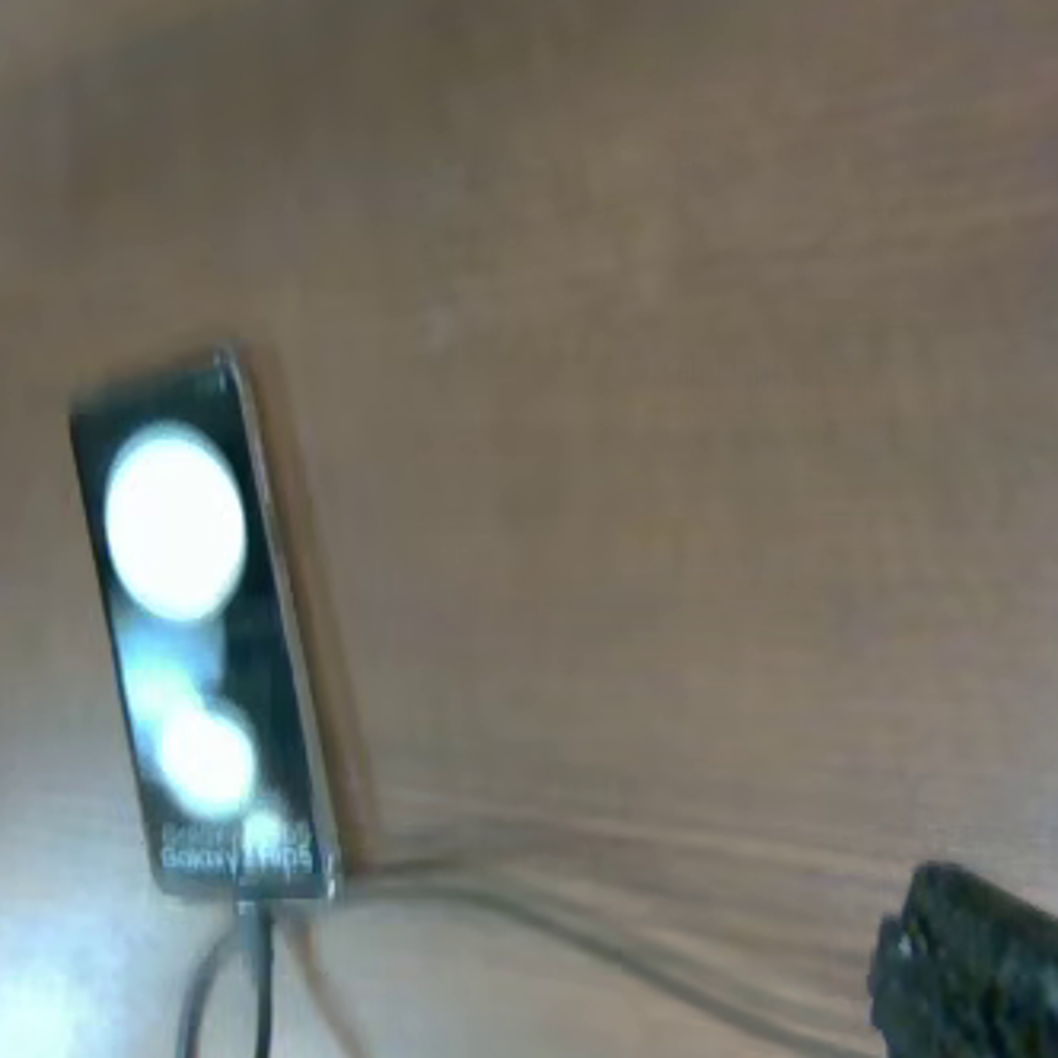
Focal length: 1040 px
How long is the phone seen at column 167, row 444 please? No need to be exact.
Roughly 170 mm at its longest.
